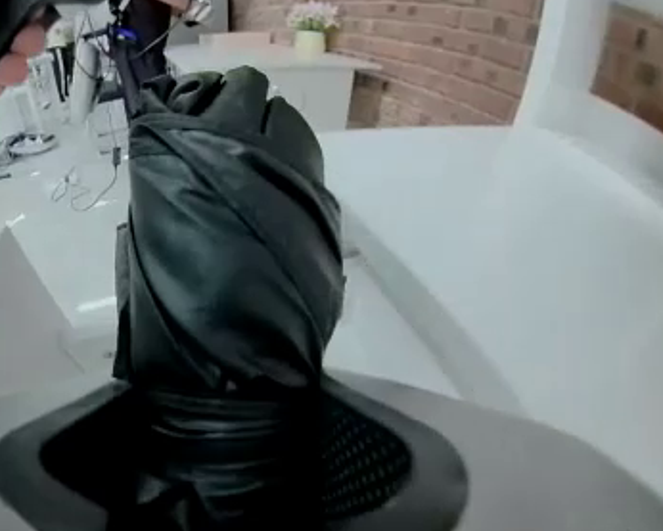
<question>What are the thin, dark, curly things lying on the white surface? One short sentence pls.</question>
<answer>They look like loose cables.</answer>
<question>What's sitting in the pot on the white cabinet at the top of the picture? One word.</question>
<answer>Flowers</answer>
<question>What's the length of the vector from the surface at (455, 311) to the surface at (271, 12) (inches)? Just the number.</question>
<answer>67.1</answer>
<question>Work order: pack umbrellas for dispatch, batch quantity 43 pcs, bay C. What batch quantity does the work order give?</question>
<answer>43 pcs</answer>
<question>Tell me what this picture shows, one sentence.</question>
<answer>A close-up of a folded black umbrella at the gripper, with white furniture, loose cables, a pot of flowers and a brick wall behind it.</answer>
